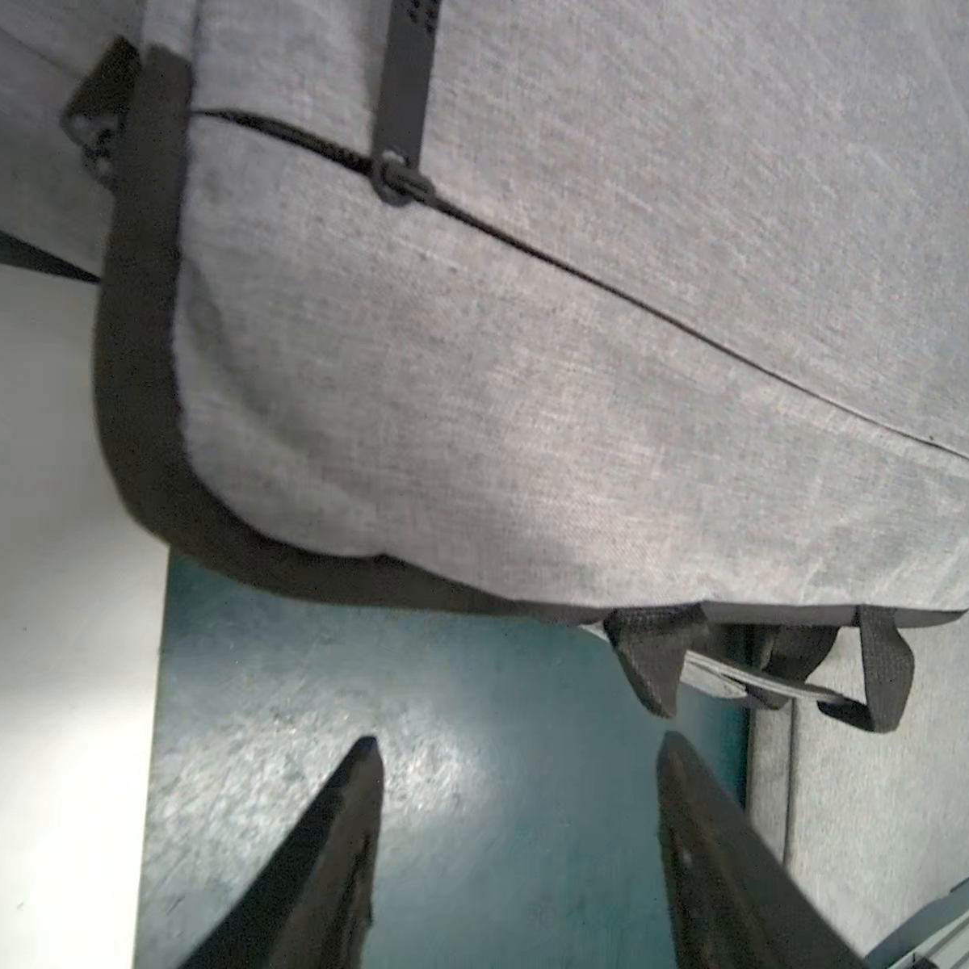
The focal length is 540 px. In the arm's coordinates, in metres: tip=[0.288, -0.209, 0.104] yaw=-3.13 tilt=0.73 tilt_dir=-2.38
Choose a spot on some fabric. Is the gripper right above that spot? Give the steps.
Fabric: pixel (438, 408)
Going straight down, the gripper lands at: (366, 647)
Error right in the image ≈ -0.011 m (measured in the arm's xy plane; from this camera angle, the point appears right of the landing spot)
Error up in the image ≈ 0.061 m
Image right, in the arm's axes = (cos(yaw), sin(yaw)) = (cos(-3.13), sin(-3.13)) = (-1.000, -0.012)
Image up, in the arm's axes = (-sin(yaw), cos(yaw)) = (0.012, -1.000)
Move = error right * image right + error up * image up = -0.011 * (-1.000, -0.012) + 0.061 * (0.012, -1.000) = (0.012, -0.061) m
Goal = tip + move = (0.288, -0.209) + (0.012, -0.061) = (0.300, -0.270) m
Length of the move = sqrt(0.012^2 + (-0.061)^2) = 0.062 m
Lined up (within 0.02 m)? 0.062 >= 0.02, so no
